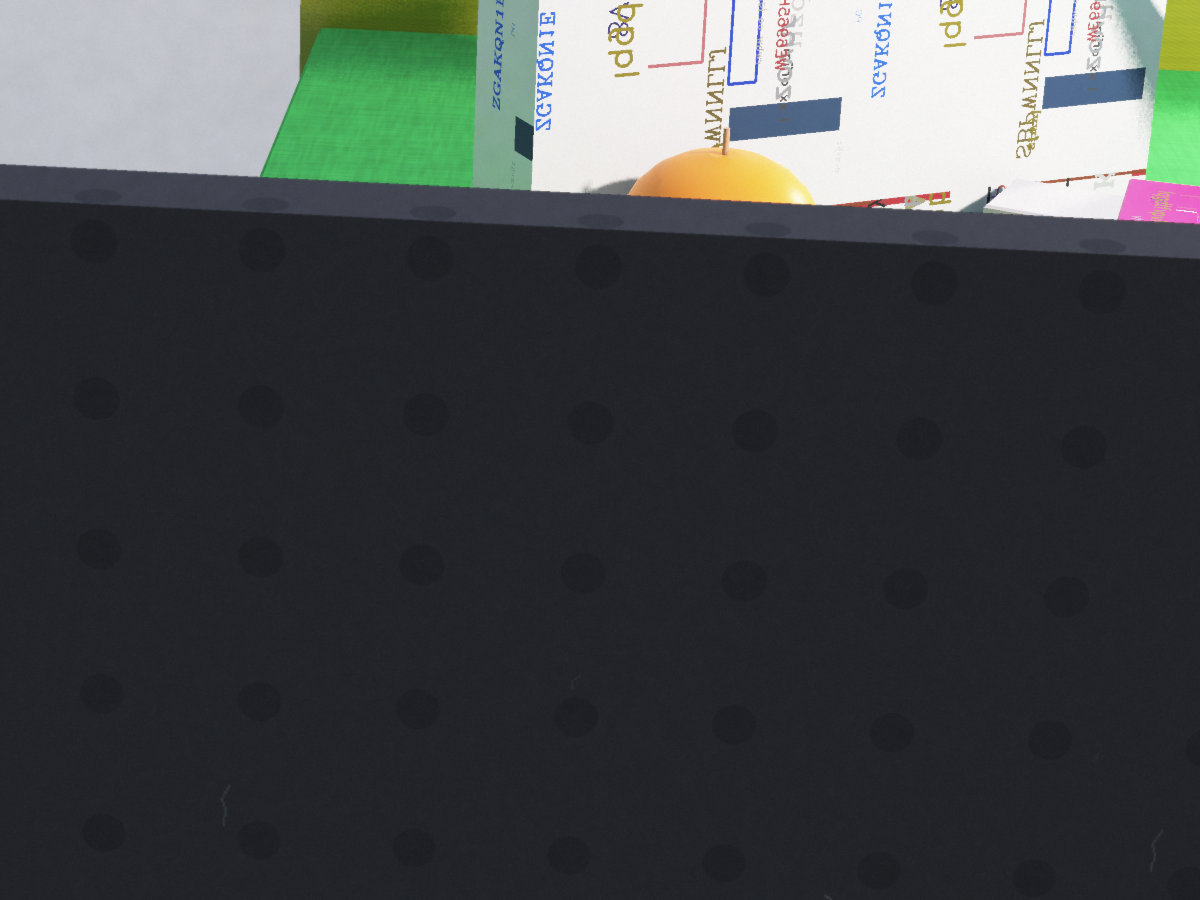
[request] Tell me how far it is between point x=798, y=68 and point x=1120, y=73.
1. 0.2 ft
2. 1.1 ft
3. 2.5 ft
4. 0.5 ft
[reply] 4.
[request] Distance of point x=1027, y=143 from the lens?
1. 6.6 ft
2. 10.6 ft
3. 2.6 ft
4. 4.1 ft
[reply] 4.
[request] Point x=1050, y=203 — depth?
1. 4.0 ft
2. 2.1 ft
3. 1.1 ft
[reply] 1.
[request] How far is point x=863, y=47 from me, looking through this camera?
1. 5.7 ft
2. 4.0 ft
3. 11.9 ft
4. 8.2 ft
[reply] 2.
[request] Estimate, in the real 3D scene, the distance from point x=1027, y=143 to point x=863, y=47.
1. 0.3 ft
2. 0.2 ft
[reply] 1.
